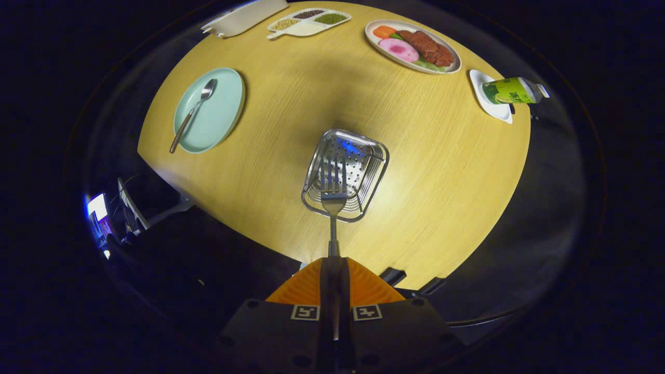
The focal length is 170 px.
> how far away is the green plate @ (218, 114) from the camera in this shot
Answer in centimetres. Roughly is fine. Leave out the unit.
24
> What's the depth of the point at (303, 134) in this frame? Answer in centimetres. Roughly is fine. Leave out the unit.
25
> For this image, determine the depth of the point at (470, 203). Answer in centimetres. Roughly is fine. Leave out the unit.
27
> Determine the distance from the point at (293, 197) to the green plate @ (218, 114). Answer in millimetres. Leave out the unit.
247
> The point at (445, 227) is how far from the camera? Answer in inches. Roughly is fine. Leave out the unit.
11
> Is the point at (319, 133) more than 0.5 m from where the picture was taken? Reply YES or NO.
NO
